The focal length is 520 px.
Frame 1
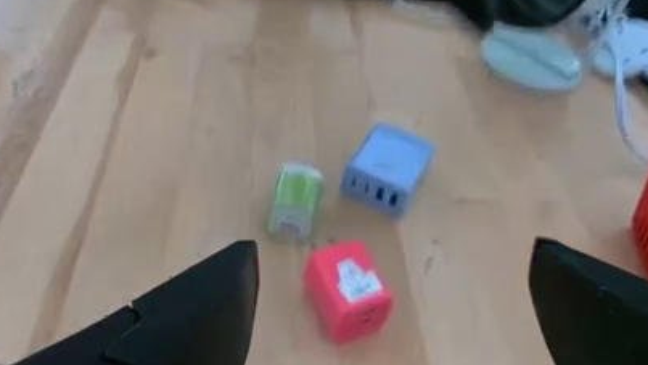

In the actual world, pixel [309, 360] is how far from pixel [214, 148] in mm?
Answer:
162 millimetres
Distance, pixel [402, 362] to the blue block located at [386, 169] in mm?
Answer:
117 millimetres
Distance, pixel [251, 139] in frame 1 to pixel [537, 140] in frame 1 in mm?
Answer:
229 millimetres
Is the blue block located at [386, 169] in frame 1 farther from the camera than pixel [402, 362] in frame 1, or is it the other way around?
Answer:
the blue block located at [386, 169] in frame 1
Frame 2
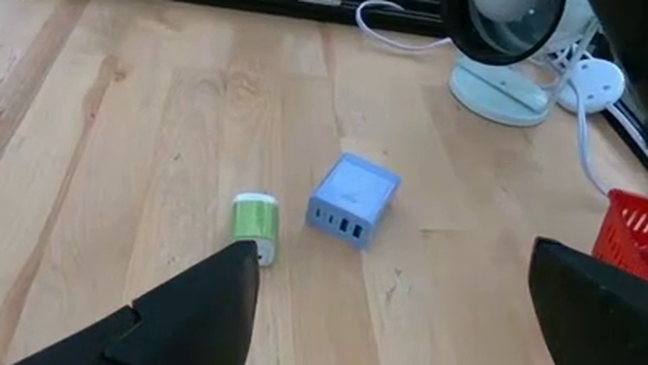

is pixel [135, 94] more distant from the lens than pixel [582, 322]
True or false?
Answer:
true
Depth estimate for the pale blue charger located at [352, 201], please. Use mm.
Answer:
330 millimetres
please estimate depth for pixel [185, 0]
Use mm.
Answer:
533 millimetres
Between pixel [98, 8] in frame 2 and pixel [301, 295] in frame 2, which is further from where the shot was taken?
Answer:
pixel [98, 8] in frame 2
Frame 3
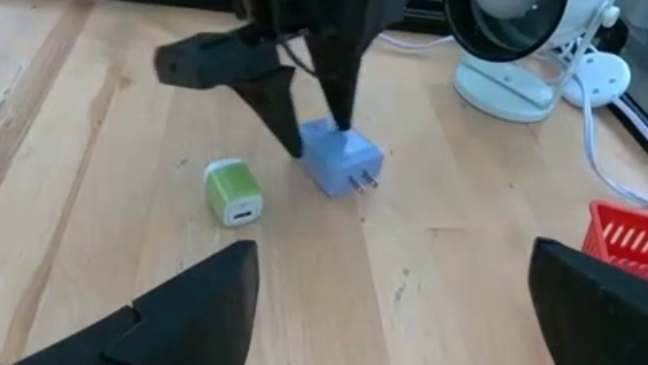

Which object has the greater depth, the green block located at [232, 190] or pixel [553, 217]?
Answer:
pixel [553, 217]
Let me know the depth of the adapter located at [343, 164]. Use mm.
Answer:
353 millimetres
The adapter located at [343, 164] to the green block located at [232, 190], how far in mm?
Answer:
79 millimetres
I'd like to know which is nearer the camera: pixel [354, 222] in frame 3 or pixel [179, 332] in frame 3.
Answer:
pixel [179, 332] in frame 3
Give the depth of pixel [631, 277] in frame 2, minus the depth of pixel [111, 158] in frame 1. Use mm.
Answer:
-253 millimetres
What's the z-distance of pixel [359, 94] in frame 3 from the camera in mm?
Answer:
470 millimetres
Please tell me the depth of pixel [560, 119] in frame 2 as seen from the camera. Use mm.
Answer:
505 millimetres
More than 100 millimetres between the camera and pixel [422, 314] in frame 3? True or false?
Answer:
true
